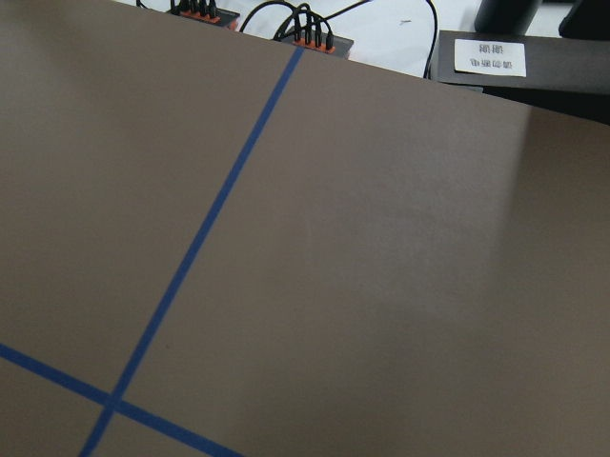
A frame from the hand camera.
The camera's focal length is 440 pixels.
| distance to the point at 165,84 minus distance to the point at 239,383 | 0.123 meters |
| depth of the point at 246,169 | 0.438 meters |
| distance from camera to the point at 168,112 | 0.470 meters |
| lens-to-point at 281,188 distance | 0.427 meters |
| the point at 327,83 depth value | 0.471 meters |
| the point at 387,126 depth from viewpoint | 0.446 meters |
| the point at 165,84 to the point at 387,126 straight line | 0.246 meters |
